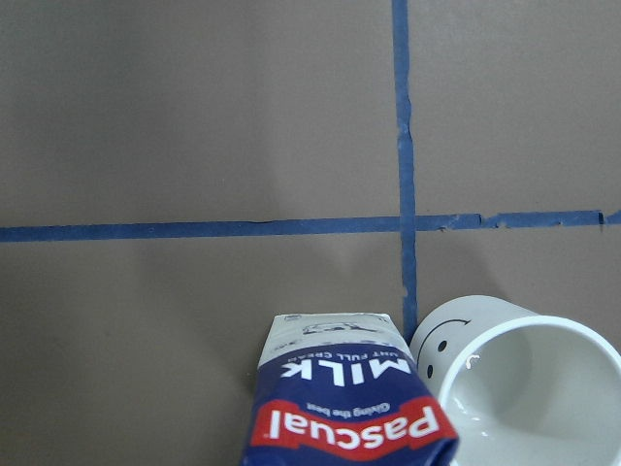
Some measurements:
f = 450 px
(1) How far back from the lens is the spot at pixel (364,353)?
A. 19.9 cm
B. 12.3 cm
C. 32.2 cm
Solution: A.
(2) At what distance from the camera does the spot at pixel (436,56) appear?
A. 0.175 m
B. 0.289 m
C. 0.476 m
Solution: B.
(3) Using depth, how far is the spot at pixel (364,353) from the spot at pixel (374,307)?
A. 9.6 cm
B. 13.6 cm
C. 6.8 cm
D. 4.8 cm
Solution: A.
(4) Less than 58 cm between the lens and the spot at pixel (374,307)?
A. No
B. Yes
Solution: B.
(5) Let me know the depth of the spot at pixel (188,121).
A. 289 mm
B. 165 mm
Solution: A.
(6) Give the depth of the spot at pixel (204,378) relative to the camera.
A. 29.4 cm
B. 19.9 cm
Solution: A.
